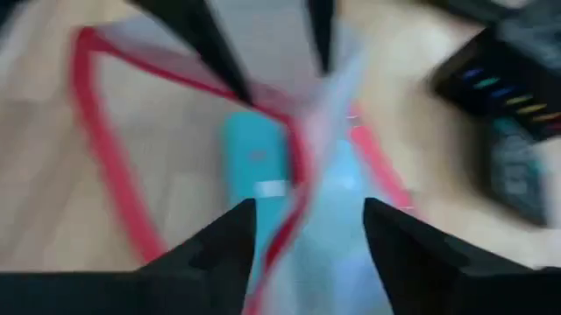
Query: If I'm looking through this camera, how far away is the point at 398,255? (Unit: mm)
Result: I'd say 78 millimeters.
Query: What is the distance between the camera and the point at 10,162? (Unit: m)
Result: Looks like 0.189 meters.
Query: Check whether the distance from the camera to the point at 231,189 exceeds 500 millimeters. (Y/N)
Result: N.
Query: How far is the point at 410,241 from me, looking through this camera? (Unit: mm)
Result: Roughly 72 millimeters from the viewpoint.
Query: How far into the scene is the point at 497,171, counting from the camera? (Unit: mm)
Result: Around 309 millimeters.
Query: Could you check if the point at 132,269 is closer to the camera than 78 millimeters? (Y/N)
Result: N.
